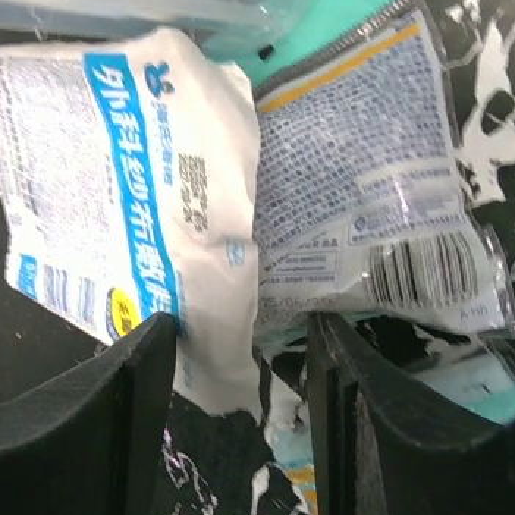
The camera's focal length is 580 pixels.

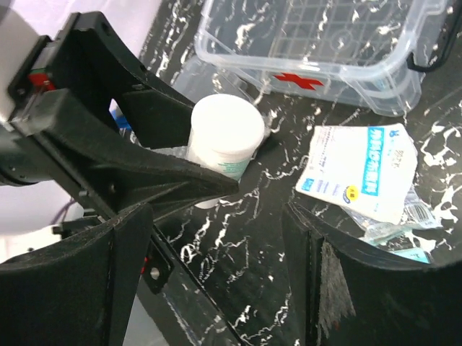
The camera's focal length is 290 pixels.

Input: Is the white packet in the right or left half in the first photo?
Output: right
